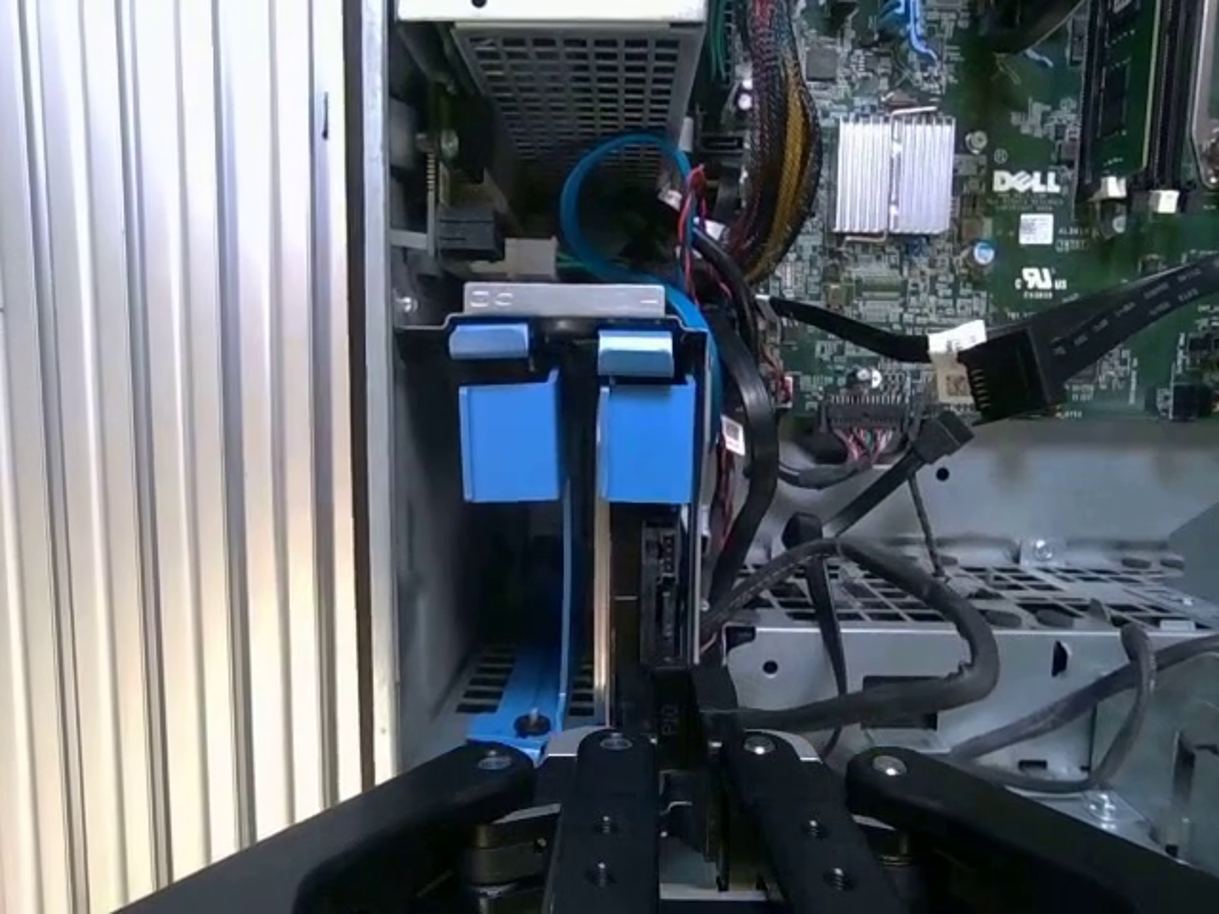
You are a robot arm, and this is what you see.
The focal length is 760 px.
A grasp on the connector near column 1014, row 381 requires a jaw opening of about 1.4 cm.
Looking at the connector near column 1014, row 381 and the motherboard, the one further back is the motherboard.
